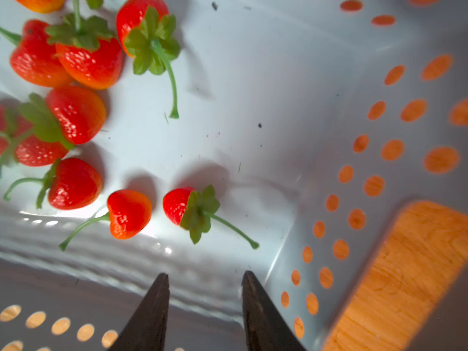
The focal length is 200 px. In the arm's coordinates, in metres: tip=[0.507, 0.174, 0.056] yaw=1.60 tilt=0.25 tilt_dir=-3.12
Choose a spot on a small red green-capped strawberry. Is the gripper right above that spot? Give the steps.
Small red green-capped strawberry: at (190, 206)
Where the gripper would land: (208, 243)
Offset right in the picture ≈ -0.009 m
Offset up in the picture ≈ 0.031 m
Picture right, in the arm's axes = (cos(yaw), sin(yaw)) = (cos(1.60), sin(1.60)) = (-0.029, 1.000)
Picture up, in the arm's axes = (-sin(yaw), cos(yaw)) = (-1.000, -0.029)
Move = offset right × picture right + offset up × picture up = -0.009 × (-0.029, 1.000) + 0.031 × (-1.000, -0.029) = (-0.031, -0.010) m
Goal = tip + move = (0.507, 0.174) + (-0.031, -0.010) = (0.476, 0.164) m
Distance to move = √((-0.031)² + (-0.010)²) = 0.033 m
Lined up (within 0.02 m)? 0.033 ≥ 0.02, so no
